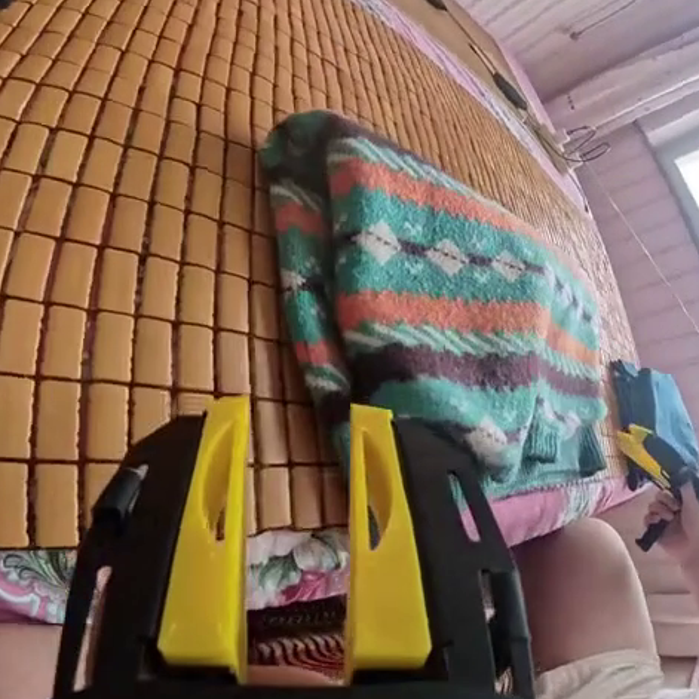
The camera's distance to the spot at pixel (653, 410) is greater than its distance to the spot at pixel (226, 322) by 57.0 cm.
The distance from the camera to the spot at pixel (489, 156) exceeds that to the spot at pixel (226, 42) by 42.4 cm.
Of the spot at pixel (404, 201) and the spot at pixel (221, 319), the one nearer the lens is the spot at pixel (221, 319).
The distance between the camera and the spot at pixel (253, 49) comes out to 39.1 cm.
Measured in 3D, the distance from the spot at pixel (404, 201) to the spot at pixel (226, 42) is 27.6 cm.
